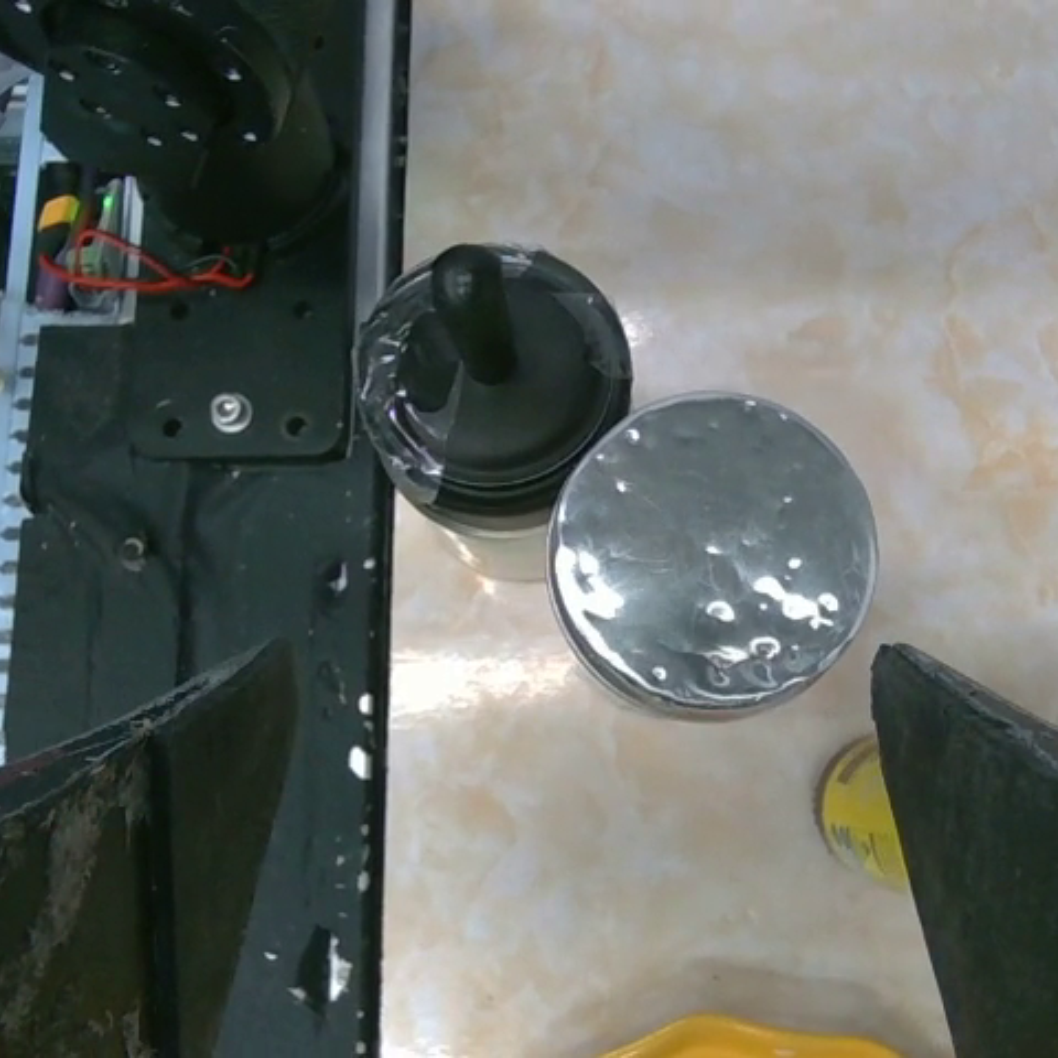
Input: If this photo were cropped to just its right half, would most of the shiny metal lid at column 715, row 516 survive the crop?
Output: yes
Input: If you cut the picture in two and binned the half with the shiny metal lid at column 715, row 516, which half, right or left, did you bin?
Output: right
